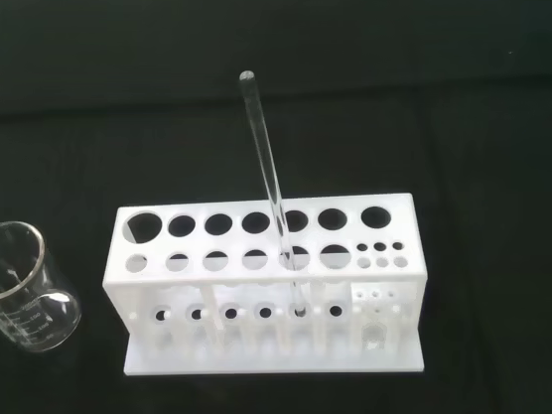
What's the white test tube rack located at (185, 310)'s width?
13.2 cm, roughly.
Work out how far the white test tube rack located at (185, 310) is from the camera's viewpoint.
About 51.0 cm from the camera.
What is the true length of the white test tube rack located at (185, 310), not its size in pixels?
Estimated 22.6 cm.
